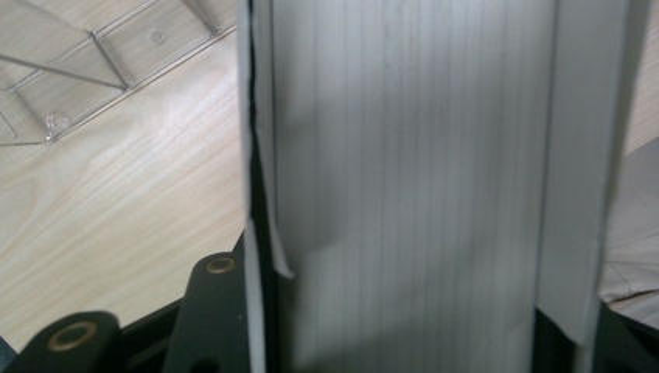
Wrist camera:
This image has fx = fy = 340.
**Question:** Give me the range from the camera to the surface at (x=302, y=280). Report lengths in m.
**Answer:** roughly 0.062 metres

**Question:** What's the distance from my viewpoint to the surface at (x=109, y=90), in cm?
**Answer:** roughly 25.1 centimetres

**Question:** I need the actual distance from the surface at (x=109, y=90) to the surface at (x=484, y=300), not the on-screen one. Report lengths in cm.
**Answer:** roughly 28.6 centimetres

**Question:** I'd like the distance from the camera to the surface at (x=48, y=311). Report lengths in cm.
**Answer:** roughly 26.9 centimetres

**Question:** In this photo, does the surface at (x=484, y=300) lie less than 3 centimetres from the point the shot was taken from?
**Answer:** no

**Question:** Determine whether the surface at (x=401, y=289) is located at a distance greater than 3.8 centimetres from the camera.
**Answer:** yes

